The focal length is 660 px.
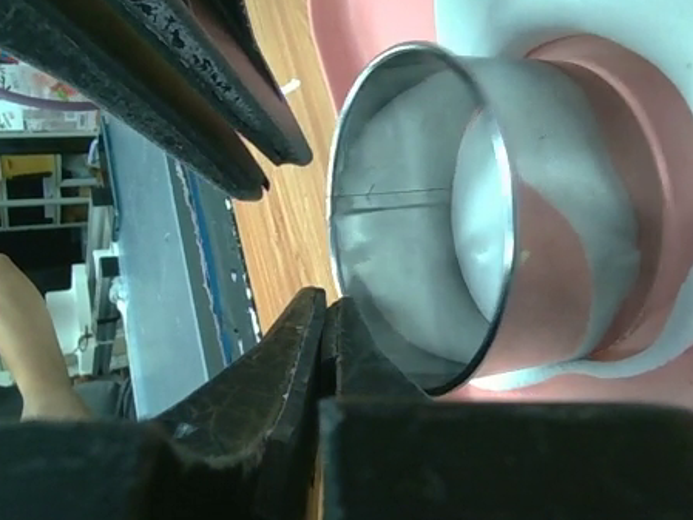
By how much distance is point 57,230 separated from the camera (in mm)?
5118

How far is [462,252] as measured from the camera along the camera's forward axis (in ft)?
0.546

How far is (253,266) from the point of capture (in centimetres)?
35.7

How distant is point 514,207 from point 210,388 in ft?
0.174

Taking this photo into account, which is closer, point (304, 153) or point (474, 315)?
point (304, 153)

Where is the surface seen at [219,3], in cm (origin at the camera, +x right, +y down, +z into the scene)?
(-2.6, -5.2, 13.3)

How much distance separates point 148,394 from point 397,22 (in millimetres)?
622

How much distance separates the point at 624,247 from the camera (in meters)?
0.118

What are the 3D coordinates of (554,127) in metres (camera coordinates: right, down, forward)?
(0.036, -0.023, 0.112)

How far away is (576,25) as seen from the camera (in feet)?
0.397

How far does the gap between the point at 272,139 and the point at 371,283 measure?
2.06 inches

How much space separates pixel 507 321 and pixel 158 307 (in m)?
0.560

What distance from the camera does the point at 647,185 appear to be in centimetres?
11.9

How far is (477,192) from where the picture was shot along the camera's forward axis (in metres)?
0.158

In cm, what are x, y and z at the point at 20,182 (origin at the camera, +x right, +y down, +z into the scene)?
(-244.1, -58.2, 495.2)

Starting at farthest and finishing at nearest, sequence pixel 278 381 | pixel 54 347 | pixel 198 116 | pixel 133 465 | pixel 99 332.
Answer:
pixel 54 347, pixel 99 332, pixel 198 116, pixel 278 381, pixel 133 465

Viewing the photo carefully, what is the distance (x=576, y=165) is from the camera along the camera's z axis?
0.368 feet

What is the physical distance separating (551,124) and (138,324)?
2.369 feet

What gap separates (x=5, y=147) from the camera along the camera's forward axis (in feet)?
14.242

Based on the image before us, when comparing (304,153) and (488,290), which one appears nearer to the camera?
(304,153)

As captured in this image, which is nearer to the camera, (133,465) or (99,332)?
(133,465)

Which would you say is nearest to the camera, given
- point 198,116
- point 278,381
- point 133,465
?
point 133,465

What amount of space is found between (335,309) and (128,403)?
1.065 metres
